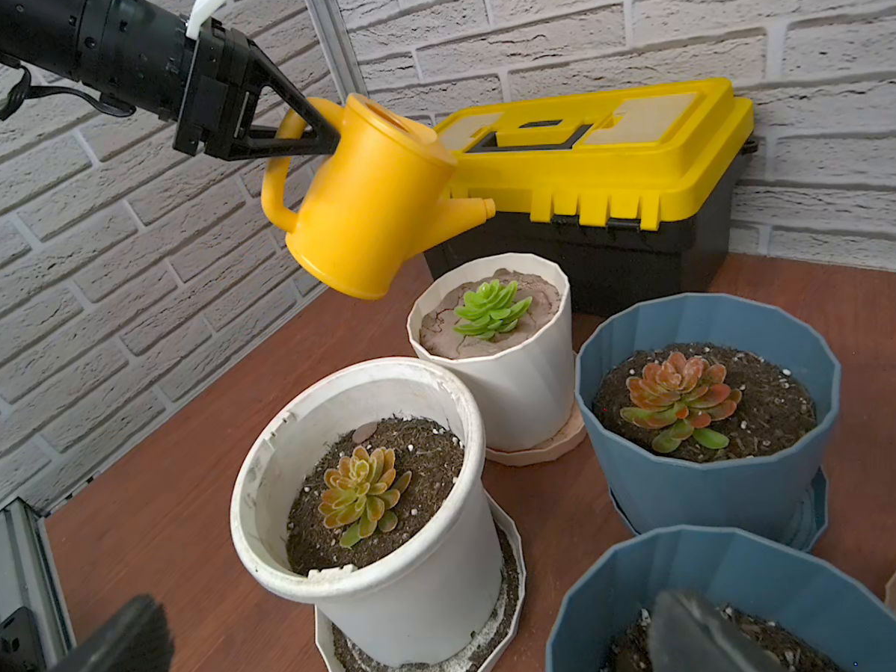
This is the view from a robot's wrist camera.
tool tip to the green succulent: 0.33 metres
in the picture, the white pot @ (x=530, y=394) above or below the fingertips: Above
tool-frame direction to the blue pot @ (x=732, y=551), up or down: Down
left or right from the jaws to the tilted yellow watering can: Left
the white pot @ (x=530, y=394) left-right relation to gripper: Right
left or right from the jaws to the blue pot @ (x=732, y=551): Right
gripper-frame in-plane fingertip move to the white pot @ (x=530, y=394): 0.09 metres to the right, 0.13 metres down
